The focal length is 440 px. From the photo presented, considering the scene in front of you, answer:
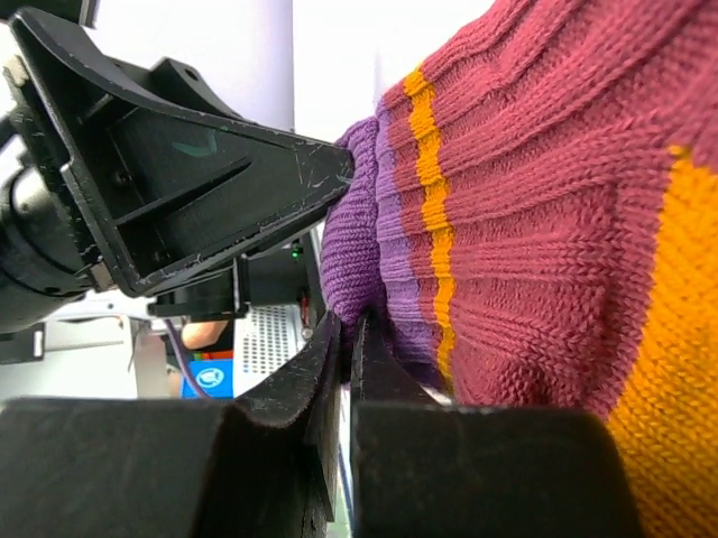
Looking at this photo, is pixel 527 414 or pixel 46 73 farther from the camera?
pixel 46 73

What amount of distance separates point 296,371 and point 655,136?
75 millimetres

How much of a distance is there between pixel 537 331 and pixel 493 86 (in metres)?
0.049

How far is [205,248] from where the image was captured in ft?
0.491

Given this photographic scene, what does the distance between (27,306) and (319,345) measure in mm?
173

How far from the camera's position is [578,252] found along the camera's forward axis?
0.071m

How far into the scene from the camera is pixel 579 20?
70mm

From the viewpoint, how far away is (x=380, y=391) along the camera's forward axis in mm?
81

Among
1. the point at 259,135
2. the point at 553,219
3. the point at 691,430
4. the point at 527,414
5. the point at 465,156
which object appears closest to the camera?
the point at 527,414

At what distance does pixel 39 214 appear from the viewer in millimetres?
171

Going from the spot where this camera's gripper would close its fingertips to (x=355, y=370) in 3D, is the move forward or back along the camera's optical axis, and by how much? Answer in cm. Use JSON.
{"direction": "back", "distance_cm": 5.5}

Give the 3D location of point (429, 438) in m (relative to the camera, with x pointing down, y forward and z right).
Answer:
(0.013, 0.032, 0.004)

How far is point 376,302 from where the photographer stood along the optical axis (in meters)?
0.139

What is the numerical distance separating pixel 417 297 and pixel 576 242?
0.056m

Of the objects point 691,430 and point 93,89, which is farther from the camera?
point 93,89

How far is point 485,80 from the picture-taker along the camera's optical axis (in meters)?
0.091

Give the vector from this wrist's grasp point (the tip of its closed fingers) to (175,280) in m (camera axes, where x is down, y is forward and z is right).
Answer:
(-0.013, 0.011, -0.065)

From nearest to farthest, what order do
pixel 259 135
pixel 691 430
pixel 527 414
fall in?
pixel 527 414 < pixel 691 430 < pixel 259 135

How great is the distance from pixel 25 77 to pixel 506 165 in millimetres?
157

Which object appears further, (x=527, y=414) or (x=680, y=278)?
(x=680, y=278)

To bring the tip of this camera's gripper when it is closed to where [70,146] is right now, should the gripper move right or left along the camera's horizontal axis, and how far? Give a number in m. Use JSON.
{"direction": "left", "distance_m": 0.092}

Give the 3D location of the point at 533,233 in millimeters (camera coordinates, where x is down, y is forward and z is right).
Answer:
(-6, 81, 30)

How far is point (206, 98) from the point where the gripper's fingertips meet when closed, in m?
0.125

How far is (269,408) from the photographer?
0.233 feet

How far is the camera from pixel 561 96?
0.238 feet

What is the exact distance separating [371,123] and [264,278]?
0.337 meters

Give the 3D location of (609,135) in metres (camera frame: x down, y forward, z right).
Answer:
(-0.020, 0.065, 0.036)
